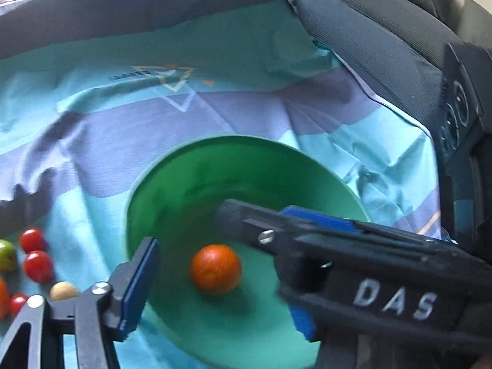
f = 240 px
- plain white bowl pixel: No plain white bowl in this image.
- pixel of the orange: (216, 269)
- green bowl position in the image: (257, 140)
